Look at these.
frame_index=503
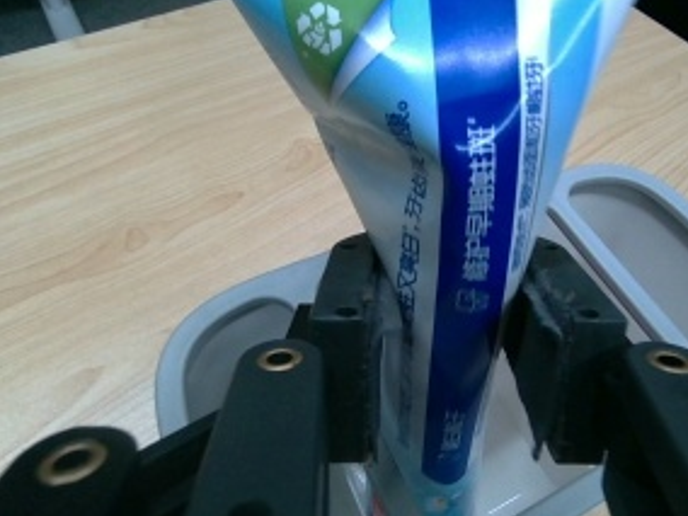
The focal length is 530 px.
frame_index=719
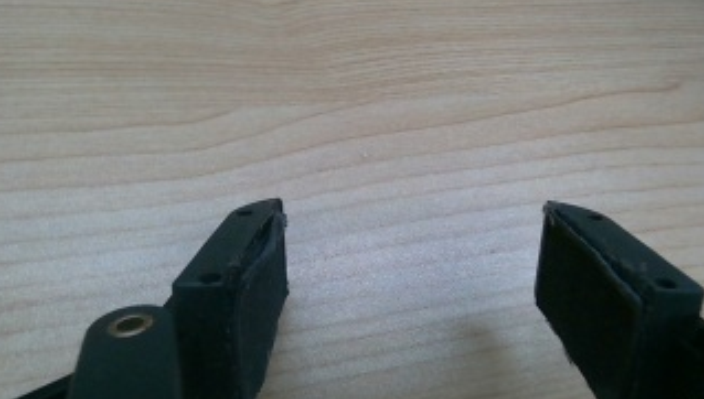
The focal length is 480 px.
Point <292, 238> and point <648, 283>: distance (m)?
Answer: Roughly 0.078 m.
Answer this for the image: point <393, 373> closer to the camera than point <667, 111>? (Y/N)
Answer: Y.
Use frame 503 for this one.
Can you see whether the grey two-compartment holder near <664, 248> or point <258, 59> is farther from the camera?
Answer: Point <258, 59>.
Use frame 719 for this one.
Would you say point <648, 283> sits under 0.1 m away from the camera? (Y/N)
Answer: Y.
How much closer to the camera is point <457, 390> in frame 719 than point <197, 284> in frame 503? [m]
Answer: 0.155 m.
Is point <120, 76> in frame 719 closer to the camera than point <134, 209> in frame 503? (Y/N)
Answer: Y.
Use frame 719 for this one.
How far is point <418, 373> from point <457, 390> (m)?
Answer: Roughly 0.010 m.
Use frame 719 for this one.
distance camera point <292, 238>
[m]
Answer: Roughly 0.120 m.
